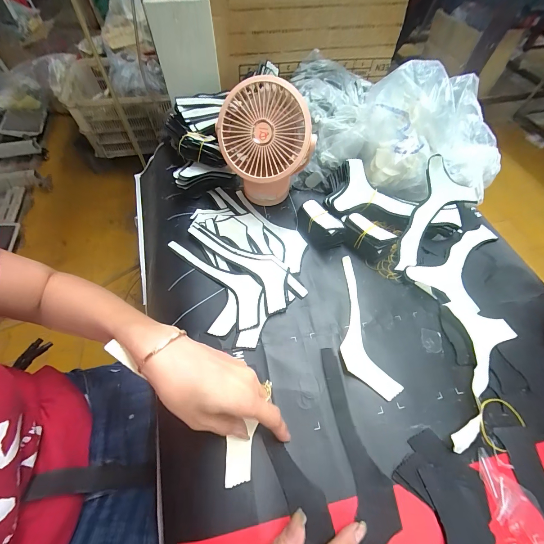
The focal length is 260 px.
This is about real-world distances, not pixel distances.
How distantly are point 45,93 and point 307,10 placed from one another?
1.990 m

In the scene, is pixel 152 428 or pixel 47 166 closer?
pixel 152 428

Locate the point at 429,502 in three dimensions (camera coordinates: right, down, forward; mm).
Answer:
(144, 211, 241)

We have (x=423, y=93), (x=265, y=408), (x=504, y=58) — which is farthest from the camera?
(x=504, y=58)

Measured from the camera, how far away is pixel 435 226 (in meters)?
0.387

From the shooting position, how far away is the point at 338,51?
487 millimetres

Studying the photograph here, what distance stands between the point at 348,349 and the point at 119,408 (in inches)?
12.91

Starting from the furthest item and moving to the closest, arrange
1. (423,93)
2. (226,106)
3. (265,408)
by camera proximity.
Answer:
(423,93)
(226,106)
(265,408)

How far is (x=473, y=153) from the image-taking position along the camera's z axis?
15.88 inches

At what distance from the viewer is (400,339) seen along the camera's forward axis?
0.328 meters

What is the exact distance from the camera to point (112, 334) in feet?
0.791

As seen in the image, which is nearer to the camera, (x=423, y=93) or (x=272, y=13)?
(x=423, y=93)

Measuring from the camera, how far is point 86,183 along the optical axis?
1423 mm

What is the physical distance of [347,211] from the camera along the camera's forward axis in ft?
1.294

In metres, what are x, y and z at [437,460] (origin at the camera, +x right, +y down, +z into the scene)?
(0.163, 0.185, 0.259)

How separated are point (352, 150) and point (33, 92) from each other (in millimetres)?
2172

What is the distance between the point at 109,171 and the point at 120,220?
0.900 feet

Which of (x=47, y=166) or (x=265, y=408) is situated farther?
(x=47, y=166)

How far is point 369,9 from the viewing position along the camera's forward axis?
1.450 ft

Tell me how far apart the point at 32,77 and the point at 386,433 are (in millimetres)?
2461

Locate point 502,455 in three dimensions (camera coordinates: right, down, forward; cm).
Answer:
(23.1, 18.5, 26.5)

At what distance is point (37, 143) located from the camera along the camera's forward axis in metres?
1.477

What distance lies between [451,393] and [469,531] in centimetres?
11.5
